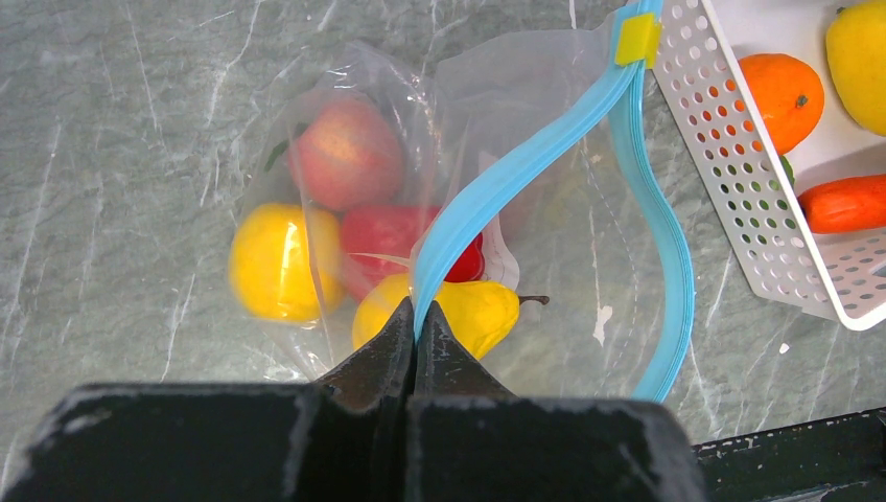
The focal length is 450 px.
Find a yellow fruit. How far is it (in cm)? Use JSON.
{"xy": [269, 261], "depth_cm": 25.8}
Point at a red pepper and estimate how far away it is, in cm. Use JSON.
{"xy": [382, 227], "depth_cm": 27.8}
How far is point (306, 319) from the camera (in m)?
0.275
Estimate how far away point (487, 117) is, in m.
0.337
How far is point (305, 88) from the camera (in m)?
0.321
